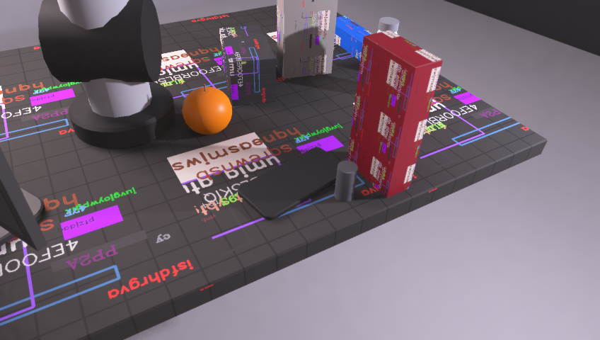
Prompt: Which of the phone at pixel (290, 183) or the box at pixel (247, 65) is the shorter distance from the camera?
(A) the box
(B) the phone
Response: B

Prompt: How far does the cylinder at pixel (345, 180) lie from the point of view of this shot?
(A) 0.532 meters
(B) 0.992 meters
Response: A

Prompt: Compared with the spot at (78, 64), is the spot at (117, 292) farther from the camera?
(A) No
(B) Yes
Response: A

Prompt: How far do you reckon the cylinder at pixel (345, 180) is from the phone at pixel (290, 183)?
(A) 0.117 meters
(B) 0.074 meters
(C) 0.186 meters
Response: B

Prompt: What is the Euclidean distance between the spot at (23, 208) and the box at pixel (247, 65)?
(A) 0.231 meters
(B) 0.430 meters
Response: B

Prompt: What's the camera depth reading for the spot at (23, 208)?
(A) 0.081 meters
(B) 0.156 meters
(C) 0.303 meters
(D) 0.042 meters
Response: C

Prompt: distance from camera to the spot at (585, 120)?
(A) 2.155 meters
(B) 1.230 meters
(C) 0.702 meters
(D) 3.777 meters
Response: A

